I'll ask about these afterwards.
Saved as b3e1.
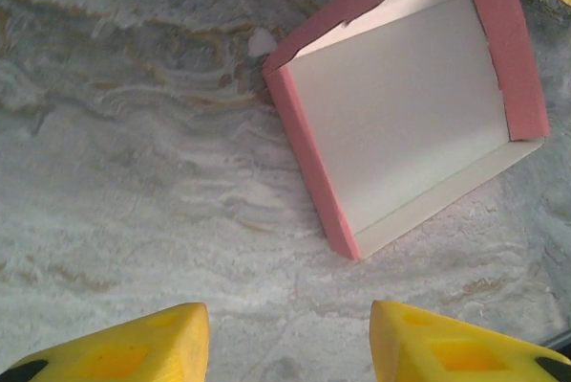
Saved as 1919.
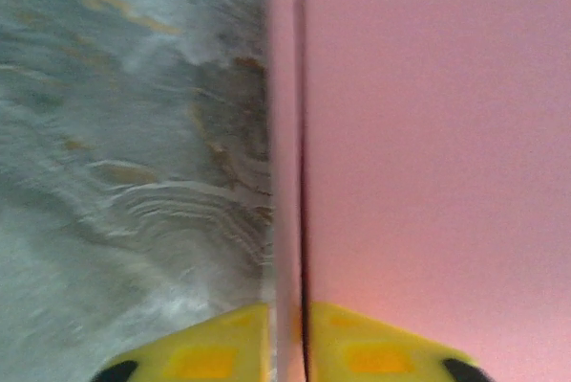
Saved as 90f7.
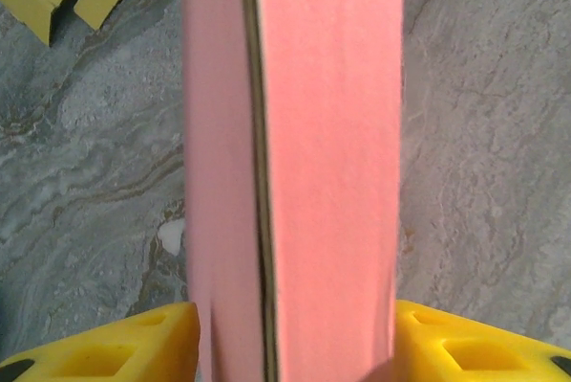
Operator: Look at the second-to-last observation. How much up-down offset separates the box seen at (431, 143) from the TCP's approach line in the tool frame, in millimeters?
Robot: Up 31 millimetres
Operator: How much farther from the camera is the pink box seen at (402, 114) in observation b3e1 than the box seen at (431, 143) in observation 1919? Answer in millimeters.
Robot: 156 millimetres
